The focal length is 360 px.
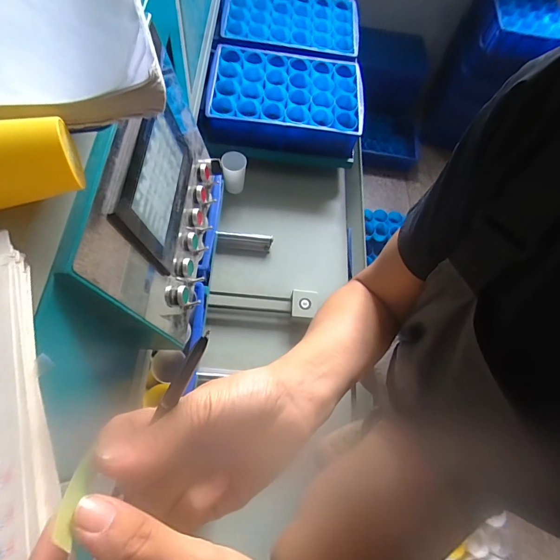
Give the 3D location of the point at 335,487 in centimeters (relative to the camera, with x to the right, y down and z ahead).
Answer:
(6.4, 24.2, 42.1)

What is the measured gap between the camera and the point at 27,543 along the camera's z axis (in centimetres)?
17.3

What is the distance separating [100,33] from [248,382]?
0.993 feet

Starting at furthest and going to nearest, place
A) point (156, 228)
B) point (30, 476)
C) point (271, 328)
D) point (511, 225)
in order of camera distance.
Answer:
point (271, 328), point (156, 228), point (511, 225), point (30, 476)

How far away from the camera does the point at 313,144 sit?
0.977 metres

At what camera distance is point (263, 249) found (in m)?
0.926

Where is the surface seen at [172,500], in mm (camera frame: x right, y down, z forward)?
(-57, 116, 190)

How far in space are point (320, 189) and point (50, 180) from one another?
2.810 ft

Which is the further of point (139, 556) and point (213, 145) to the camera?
point (213, 145)

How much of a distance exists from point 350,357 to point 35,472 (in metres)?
0.217

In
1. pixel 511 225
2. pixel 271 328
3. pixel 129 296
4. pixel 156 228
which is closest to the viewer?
pixel 511 225

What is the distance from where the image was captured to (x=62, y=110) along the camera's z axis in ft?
0.903

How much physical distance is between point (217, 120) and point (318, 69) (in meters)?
0.354

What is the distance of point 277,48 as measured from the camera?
1040mm

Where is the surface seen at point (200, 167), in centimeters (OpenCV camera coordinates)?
(-13.3, -18.7, 60.2)

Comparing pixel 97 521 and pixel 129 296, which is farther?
pixel 129 296

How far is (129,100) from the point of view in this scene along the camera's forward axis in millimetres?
285

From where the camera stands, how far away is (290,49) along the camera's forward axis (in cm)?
104.7

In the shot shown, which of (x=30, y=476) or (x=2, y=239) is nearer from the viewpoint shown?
(x=30, y=476)

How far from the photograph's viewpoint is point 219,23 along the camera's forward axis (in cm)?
109.2

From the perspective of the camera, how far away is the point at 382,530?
0.407 meters

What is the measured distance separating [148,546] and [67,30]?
37.3 cm

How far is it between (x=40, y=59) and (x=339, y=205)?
0.826m
